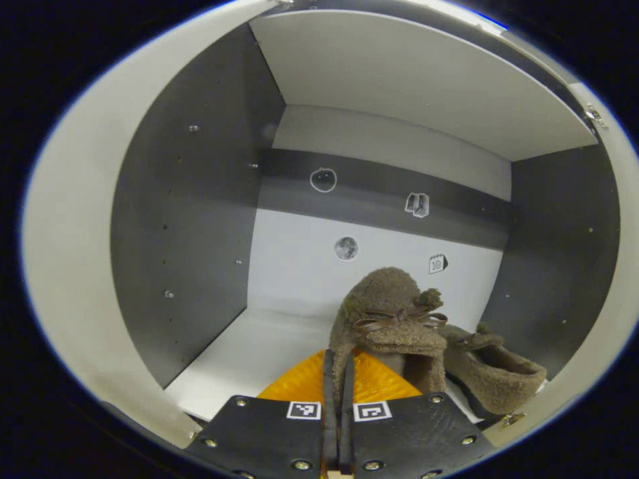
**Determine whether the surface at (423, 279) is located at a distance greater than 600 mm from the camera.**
Nope.

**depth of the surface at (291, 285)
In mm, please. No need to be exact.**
380

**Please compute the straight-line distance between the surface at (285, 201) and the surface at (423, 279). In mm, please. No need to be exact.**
310

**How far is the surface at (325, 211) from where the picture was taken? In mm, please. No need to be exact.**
360

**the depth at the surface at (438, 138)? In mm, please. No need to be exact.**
335

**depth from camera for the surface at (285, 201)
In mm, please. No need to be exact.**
358

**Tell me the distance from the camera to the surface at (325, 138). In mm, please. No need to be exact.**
341

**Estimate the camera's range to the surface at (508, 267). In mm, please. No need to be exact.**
329

